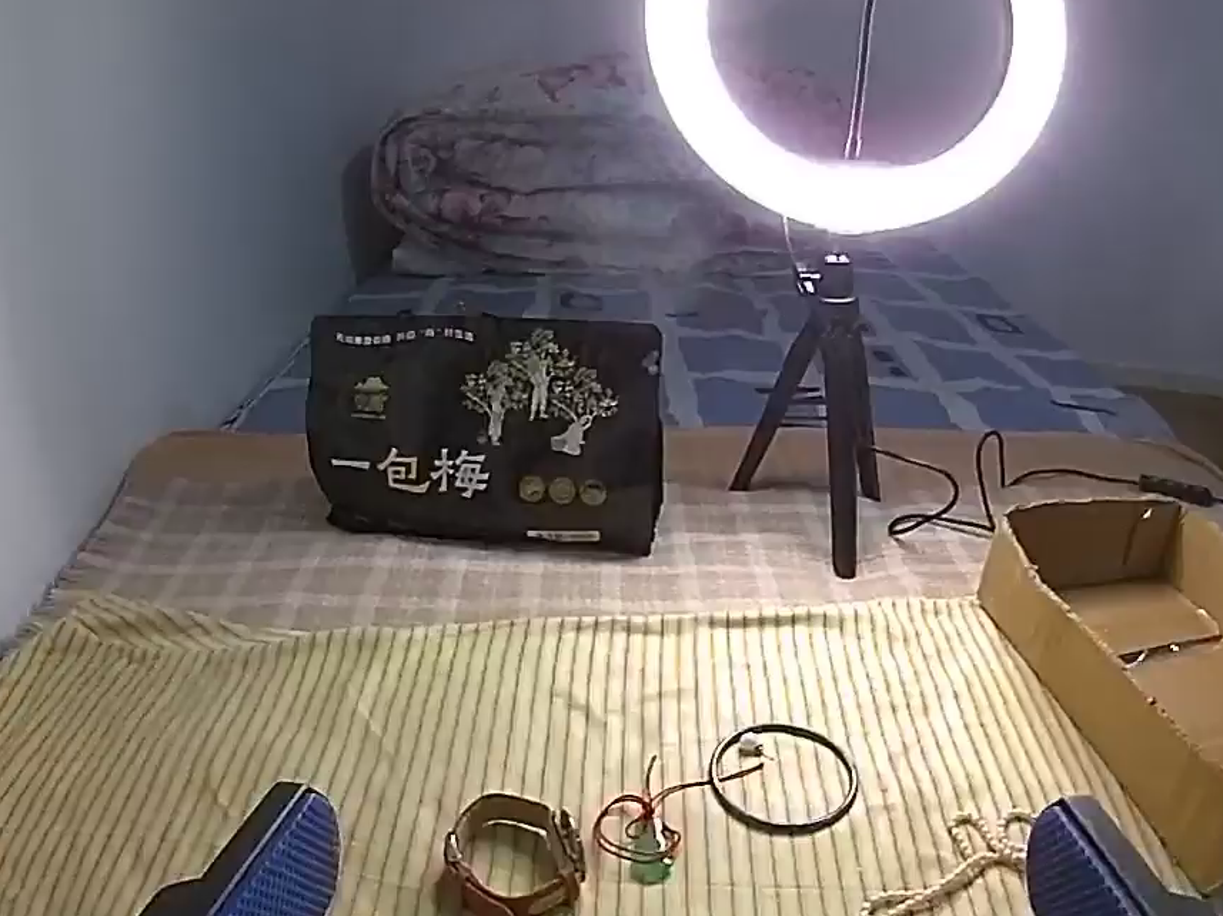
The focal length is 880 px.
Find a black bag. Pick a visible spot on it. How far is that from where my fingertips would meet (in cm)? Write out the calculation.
Where the fingertips would meet: pixel (671, 781), depth: about 13.1 cm
Black bag: pixel (460, 427), depth: about 54.7 cm
Ahead = object depth - fingertip depth = 54.7 - 13.1 = 41.6 cm
Right of the fingertips: about -13.5 cm
Down from the fingertips: about -11.4 cm
Distance = sqrt(ahead^2 + right^2 + down^2) = sqrt(41.6^2 + (-13.5)^2 + (-11.4)^2) = 45.2 cm
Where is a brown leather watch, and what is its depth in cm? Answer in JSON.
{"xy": [500, 808], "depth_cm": 36.7}
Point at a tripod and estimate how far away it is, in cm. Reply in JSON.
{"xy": [832, 311], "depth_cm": 54.1}
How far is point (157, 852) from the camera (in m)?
0.331
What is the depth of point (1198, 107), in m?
1.574
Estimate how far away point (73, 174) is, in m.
0.484
